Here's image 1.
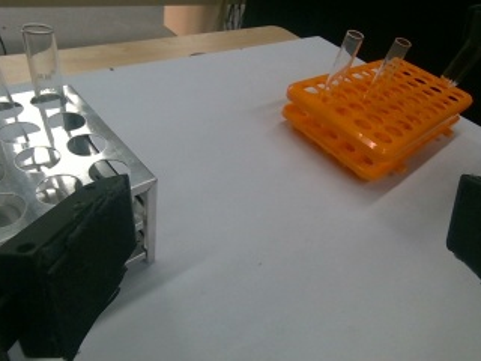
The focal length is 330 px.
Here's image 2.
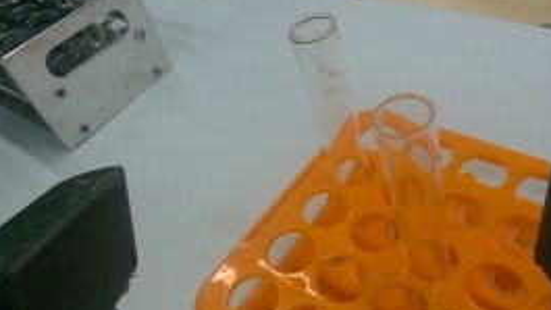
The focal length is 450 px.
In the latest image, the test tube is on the right.
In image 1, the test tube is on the left.
